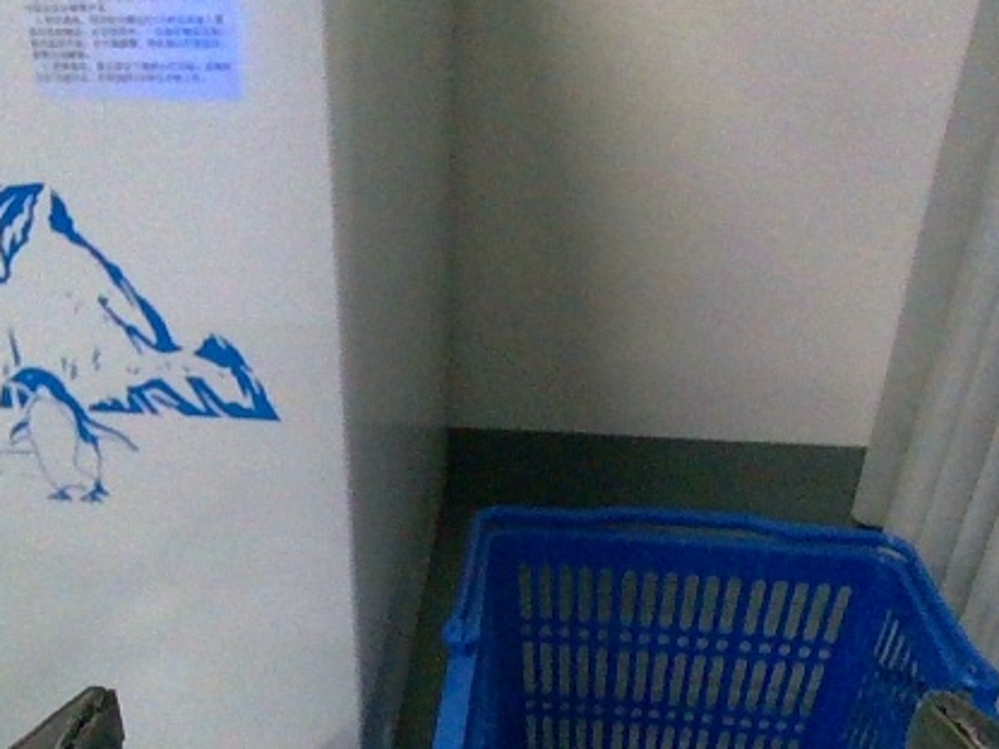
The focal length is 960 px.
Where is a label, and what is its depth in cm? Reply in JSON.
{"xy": [130, 13], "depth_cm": 40.3}
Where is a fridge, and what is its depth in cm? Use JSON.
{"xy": [56, 217], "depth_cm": 45.2}
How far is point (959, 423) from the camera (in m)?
0.818
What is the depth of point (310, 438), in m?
0.504
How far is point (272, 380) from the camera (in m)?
0.489
